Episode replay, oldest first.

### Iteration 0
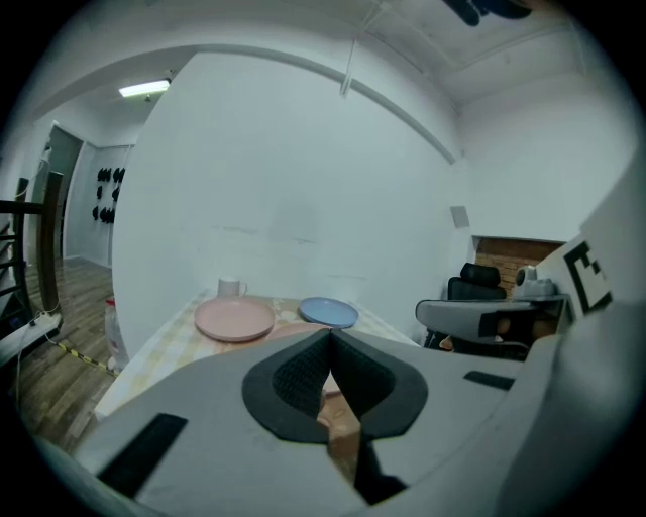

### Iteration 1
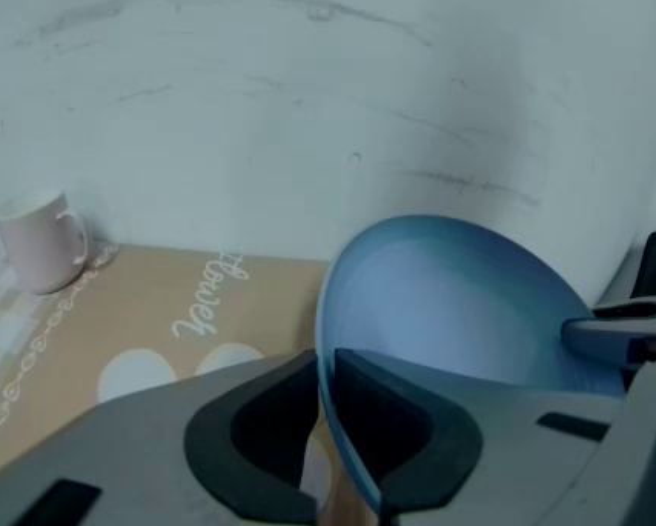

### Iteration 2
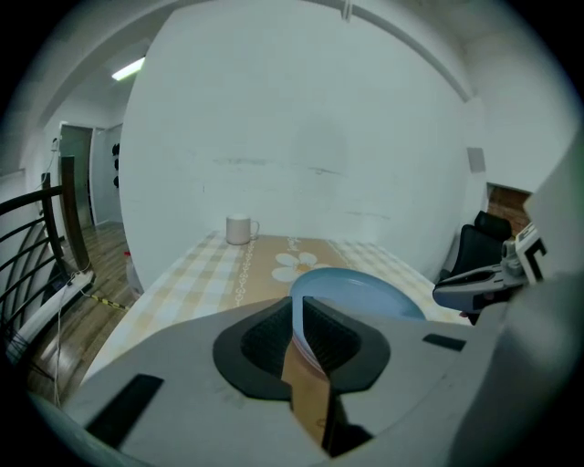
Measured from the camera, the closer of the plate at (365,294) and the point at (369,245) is the plate at (365,294).
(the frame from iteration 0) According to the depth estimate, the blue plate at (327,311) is 0.652m from the camera.
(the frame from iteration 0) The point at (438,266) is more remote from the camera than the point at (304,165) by 0.494m.
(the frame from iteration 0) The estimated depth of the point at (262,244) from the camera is 0.648m.
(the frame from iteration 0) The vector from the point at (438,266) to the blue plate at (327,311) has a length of 1.114m.
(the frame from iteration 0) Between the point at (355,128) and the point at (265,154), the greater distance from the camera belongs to the point at (355,128).
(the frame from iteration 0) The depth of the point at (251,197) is 0.606m.
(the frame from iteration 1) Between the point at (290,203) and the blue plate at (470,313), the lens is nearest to the blue plate at (470,313).
